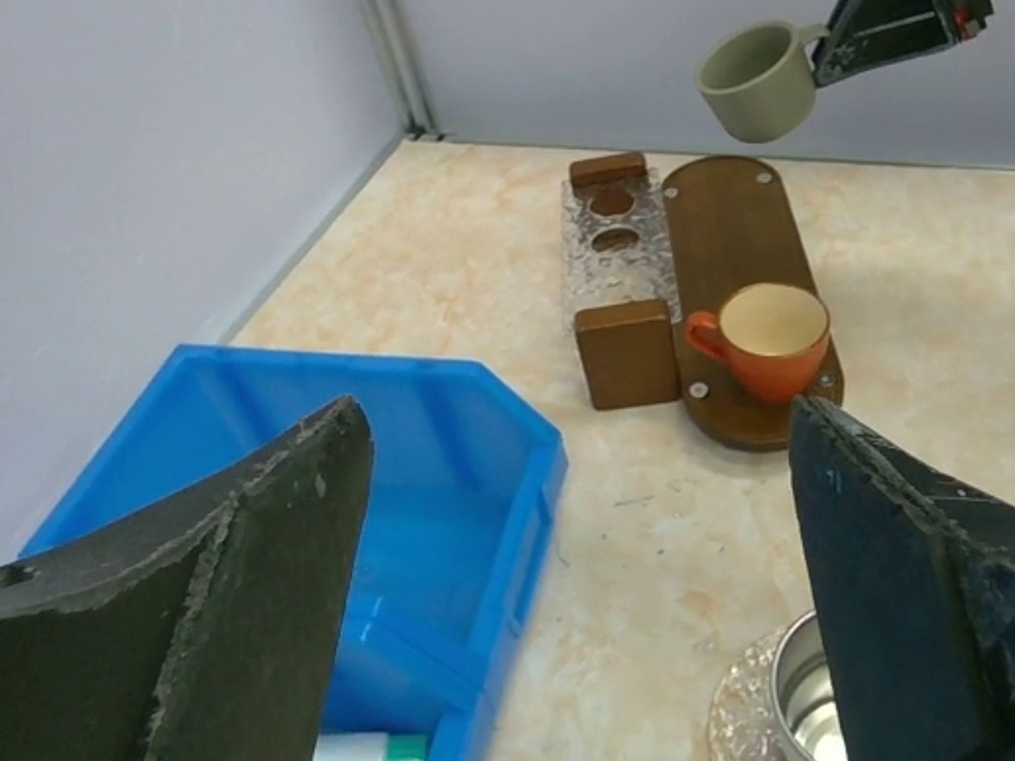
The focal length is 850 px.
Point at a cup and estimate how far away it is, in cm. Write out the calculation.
Pixel: (764, 337)
Edge pixels: (728, 300), (818, 374)
Apparent size = sqrt((818 - 728)^2 + (374 - 300)^2) = 117 px
Real size ≈ 6.7 cm
Depth = focal length * real size / apparent size = 850 * 6.7 / 117 = 48.7 cm
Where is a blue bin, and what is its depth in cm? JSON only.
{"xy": [469, 451], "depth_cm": 50.9}
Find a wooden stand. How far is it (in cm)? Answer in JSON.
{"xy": [734, 238], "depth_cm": 64.1}
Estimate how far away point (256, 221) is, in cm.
76.1
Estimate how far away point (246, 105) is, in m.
0.74
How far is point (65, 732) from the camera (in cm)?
6.2
